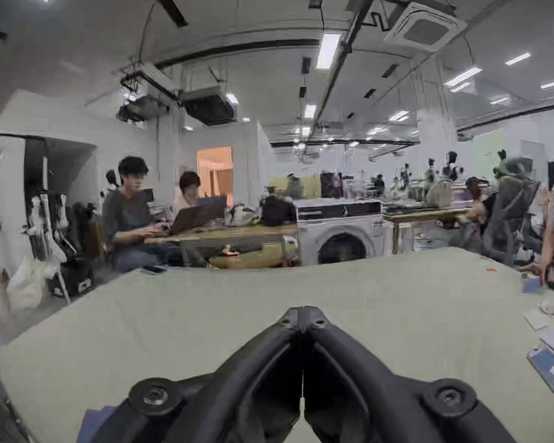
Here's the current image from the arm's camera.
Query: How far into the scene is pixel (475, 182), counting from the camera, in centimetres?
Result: 152.6 centimetres
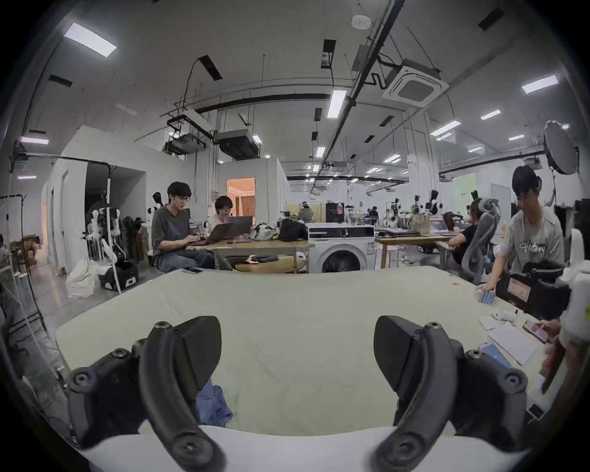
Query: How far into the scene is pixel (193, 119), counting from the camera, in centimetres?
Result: 302.9 centimetres
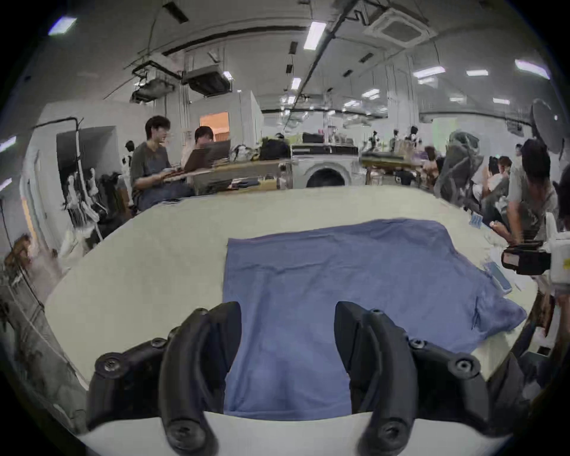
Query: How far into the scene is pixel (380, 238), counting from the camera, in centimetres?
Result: 44.5 centimetres
